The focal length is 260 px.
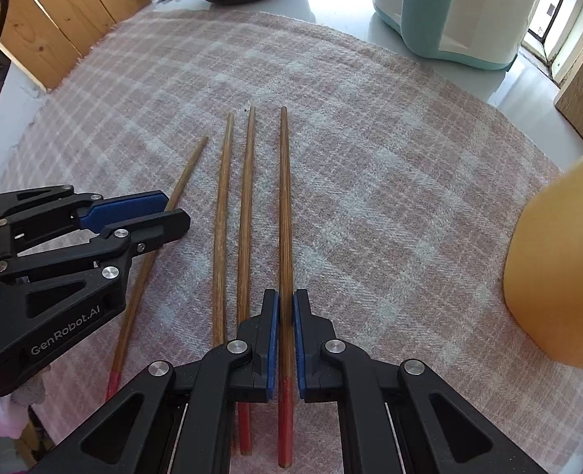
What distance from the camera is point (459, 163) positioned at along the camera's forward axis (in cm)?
13.6

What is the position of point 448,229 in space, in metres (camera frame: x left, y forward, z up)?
(-0.091, 0.128, 0.004)

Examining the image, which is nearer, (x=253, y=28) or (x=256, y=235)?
(x=256, y=235)

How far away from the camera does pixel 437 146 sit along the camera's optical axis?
140mm

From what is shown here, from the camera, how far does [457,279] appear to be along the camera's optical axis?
121mm

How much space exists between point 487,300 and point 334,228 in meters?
0.105

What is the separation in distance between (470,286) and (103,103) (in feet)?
1.203

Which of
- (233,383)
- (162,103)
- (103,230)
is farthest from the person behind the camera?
(162,103)

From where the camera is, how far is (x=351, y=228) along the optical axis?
0.444 ft

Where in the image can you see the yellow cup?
(572, 254)

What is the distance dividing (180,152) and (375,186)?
13.2 cm

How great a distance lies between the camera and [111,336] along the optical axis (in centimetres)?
13.6

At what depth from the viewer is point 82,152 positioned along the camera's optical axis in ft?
0.596

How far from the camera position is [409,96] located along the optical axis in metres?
0.152

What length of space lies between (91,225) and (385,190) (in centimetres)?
16.4

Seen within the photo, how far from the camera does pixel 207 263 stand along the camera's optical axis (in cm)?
14.0

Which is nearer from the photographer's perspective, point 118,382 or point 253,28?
point 118,382

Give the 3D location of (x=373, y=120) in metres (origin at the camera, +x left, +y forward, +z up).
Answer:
(-0.054, 0.150, 0.076)
